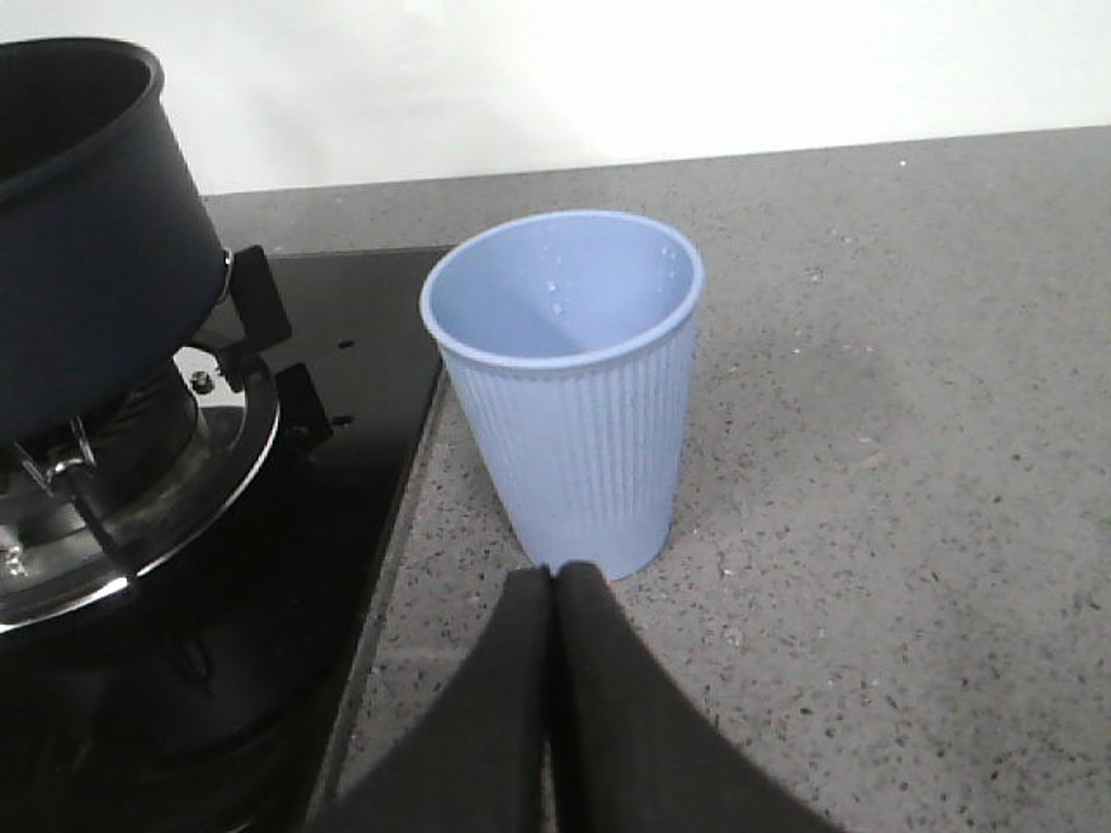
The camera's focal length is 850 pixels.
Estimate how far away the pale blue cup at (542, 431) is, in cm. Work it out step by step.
Real size ≈ 11.8 cm
Endpoints: (527, 555), (571, 213)
Size in pixels = √((571 - 527)² + (555 - 213)²) = 345 px
Distance from the camera = focal length · real size / size in pixels = 850 · 11.8 / 345 = 29.1 cm
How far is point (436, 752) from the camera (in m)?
0.072
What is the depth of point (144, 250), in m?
0.283
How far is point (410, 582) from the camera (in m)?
0.304
